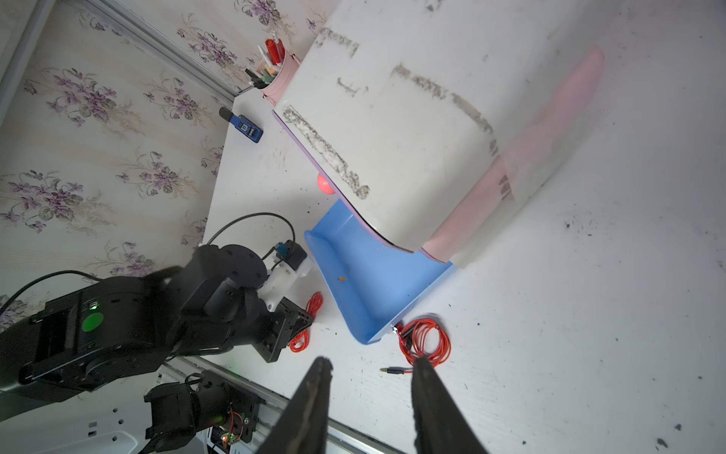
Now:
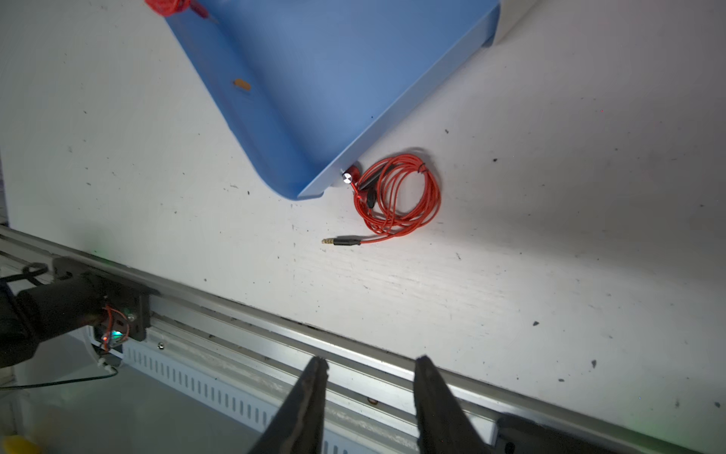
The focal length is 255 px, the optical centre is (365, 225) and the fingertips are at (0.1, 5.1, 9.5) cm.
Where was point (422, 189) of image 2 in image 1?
[438, 339]
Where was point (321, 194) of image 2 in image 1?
[380, 339]
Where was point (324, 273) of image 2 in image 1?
[381, 394]
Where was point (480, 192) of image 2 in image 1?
[473, 343]
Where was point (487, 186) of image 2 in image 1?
[477, 340]
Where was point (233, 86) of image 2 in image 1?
[337, 279]
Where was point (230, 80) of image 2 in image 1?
[336, 276]
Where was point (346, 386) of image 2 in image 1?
out of view
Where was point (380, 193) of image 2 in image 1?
[414, 339]
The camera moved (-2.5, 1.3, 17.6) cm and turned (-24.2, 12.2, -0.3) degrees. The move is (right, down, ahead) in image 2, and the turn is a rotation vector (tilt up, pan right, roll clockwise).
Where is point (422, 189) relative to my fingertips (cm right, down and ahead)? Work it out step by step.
Match in image 1: (438, 339)
Lens distortion: small
Corrected for the turn = (438, 339) rotated by (24.2, -12.2, 0.3) degrees = (377, 223)
Shift in x = 377 - 422 = -45 px
Pixels from centre = 377 - 365 = 12 px
Depth = (focal length * move right - pixels from centre * move ahead) / shift = (255 * (-2.5) - 12 * 17.6) / (-45) = (-637.5 - 211.2) / (-45) = -848.7 / (-45) = 18.9 cm
Right of the camera: about 4.3 cm
Down from the camera: about -2.5 cm
From the fingertips = (right, down, depth) - fingertips = (4.3, -2.5, 18.9) - (0.1, 5.1, 9.5) = (4.2, -7.6, 9.4) cm
Is that point where the fingertips would close? no
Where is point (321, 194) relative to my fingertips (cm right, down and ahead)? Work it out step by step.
Match in image 1: (380, 339)
Lens distortion: small, but non-square pixels can throw off triangulation
Depth by eye: about 20.8 cm
Right of the camera: about -3.6 cm
Down from the camera: about -2.3 cm
From the fingertips = (right, down, depth) - fingertips = (-3.6, -2.3, 20.8) - (0.1, 5.1, 9.5) = (-3.7, -7.4, 11.3) cm
Is that point where the fingertips would close? no
